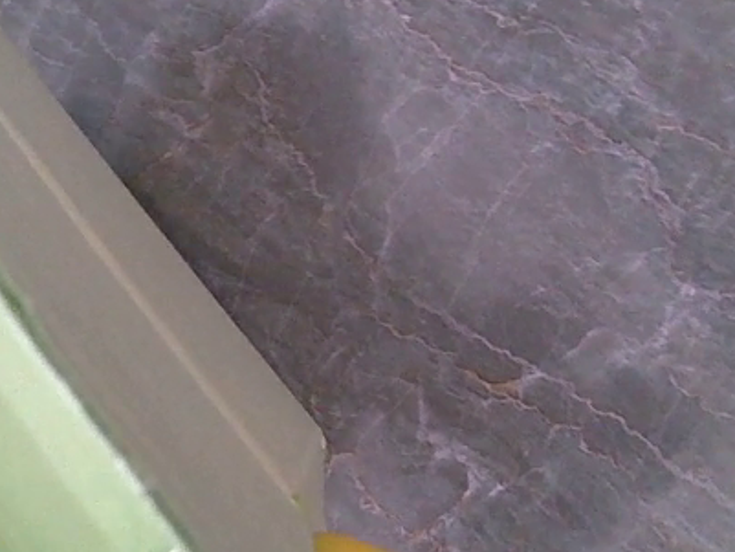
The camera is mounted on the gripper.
- the spot at pixel (389,299) z-depth: 0.206 m
- the spot at pixel (708,26) camera depth: 0.195 m
- measured distance the spot at pixel (389,299) to the spot at pixel (371,309): 0.006 m
- the spot at pixel (418,204) depth value: 0.206 m
